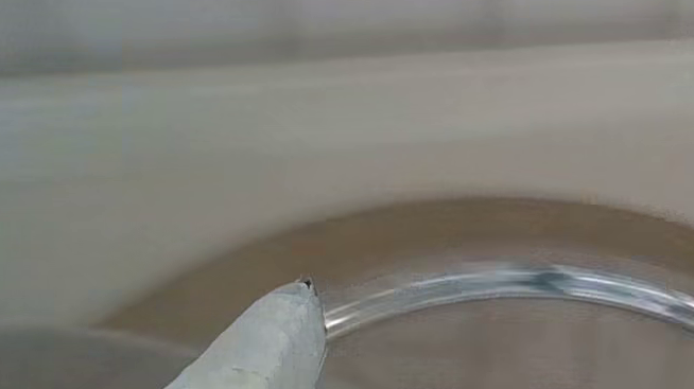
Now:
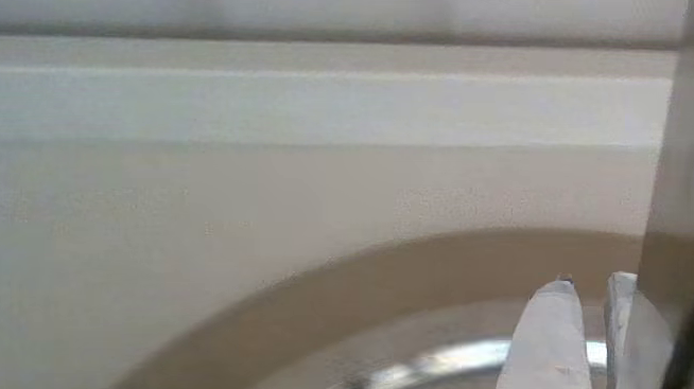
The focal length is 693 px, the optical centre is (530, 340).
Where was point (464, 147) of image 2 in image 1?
[315, 145]
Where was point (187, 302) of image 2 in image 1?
[45, 310]
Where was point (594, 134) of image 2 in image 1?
[436, 119]
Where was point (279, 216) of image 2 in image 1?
[136, 223]
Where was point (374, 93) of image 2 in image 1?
[218, 100]
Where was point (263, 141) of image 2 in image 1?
[107, 162]
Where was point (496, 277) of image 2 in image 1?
[369, 238]
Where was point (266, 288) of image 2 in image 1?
[134, 281]
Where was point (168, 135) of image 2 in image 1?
out of view
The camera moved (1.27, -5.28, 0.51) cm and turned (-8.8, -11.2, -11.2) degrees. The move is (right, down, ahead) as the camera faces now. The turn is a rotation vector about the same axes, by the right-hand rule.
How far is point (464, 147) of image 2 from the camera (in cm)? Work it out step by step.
Same point in image 1: (315, 145)
Lens distortion: small
Without the rotation = (315, 145) rotated by (8.8, 11.2, 11.2) degrees = (501, 7)
Shift in y = 7 - 147 = -140 px
Pixels from centre = 7 - 340 = -333 px
Depth = (focal length · move down - pixels from centre · move ahead) / shift = (693 · (-5.28) - (-333) · 0.51) / (-140) = (-3659.04 - (-169.83)) / (-140) = -3489.21 / (-140) = 24.9 cm
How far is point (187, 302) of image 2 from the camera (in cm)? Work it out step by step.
Same point in image 1: (45, 310)
Lens distortion: small
Without the rotation = (45, 310) rotated by (8.8, 11.2, 11.2) degrees = (237, 136)
Shift in y = 136 - 302 = -166 px
Pixels from centre = 136 - 340 = -204 px
Depth = (focal length · move down - pixels from centre · move ahead) / shift = (693 · (-5.28) - (-204) · 0.51) / (-166) = (-3659.04 - (-104.04)) / (-166) = -3555 / (-166) = 21.4 cm
